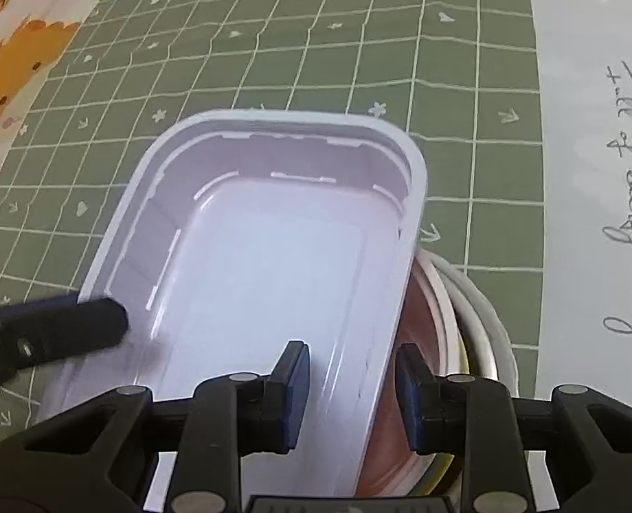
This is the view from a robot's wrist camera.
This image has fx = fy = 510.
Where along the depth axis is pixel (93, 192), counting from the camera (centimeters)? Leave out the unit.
42.5
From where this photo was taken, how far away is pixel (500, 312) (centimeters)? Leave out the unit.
29.4
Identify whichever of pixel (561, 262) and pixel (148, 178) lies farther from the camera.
pixel (561, 262)
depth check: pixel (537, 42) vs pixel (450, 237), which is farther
pixel (537, 42)
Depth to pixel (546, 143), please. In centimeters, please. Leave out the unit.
33.2
